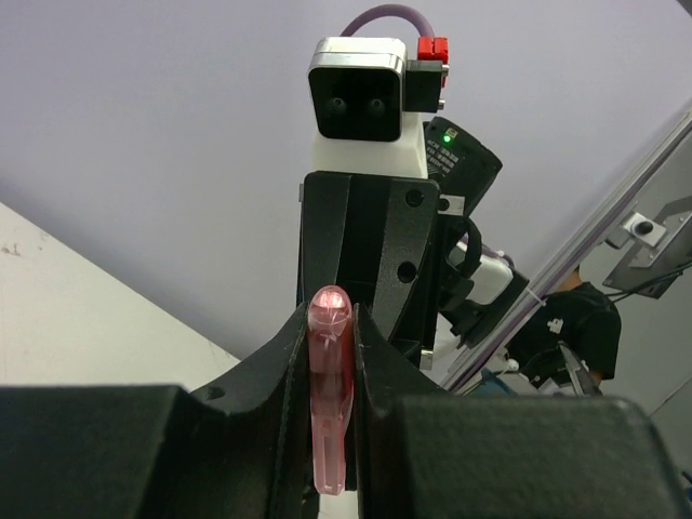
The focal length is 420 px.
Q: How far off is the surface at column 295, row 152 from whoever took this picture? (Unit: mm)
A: Close to 725mm.
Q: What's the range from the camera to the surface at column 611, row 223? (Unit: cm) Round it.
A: 70cm.
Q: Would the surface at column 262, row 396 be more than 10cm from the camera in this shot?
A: No.
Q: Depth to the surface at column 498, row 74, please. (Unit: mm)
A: Around 672mm.
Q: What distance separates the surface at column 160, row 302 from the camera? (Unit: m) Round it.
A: Roughly 0.78m.
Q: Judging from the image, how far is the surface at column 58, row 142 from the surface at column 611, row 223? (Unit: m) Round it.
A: Somewhere around 0.95m.
